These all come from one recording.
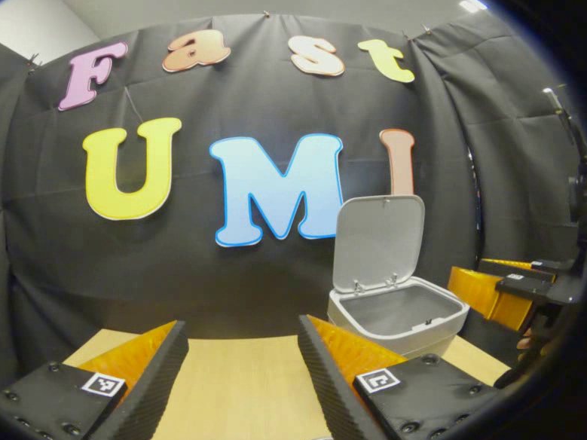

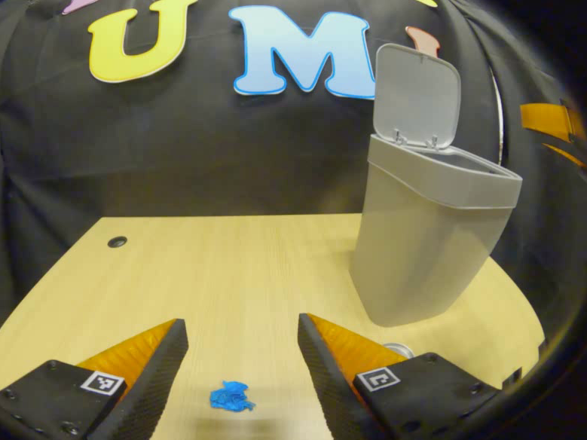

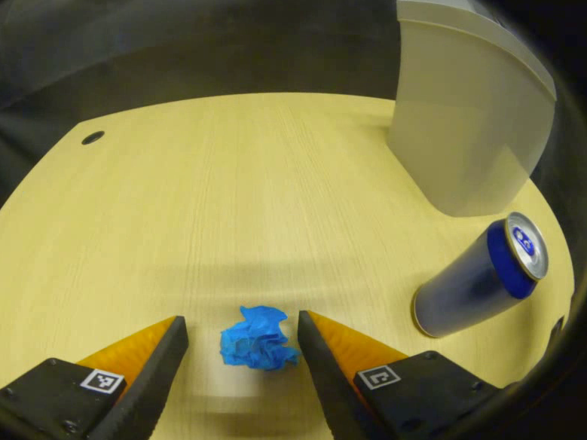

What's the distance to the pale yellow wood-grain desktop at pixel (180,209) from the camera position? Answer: 24.5 centimetres.
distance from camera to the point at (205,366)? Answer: 13.9 centimetres.
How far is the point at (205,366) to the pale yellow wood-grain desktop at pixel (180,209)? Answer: 18.6 centimetres.
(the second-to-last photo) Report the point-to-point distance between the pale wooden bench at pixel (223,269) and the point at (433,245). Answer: 38.8 centimetres.
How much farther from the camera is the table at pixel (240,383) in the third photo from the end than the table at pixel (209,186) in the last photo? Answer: 19.7 centimetres.
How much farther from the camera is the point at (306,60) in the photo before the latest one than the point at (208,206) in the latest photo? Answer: 23.8 centimetres.
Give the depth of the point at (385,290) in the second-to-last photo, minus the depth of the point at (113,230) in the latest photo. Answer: 14.5 centimetres.
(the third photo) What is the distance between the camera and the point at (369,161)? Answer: 34.4 centimetres.
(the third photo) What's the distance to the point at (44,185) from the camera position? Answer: 25.0 centimetres.
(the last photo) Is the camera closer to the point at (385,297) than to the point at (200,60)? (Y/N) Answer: Y.
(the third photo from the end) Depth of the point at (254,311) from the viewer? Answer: 68.2 centimetres.
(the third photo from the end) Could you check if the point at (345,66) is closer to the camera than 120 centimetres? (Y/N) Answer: Y.
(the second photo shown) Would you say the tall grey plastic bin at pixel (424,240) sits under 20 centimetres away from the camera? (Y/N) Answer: N.
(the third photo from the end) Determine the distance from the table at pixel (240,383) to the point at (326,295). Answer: 39.5 centimetres.
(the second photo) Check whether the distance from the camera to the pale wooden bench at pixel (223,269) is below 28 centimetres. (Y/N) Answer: N.
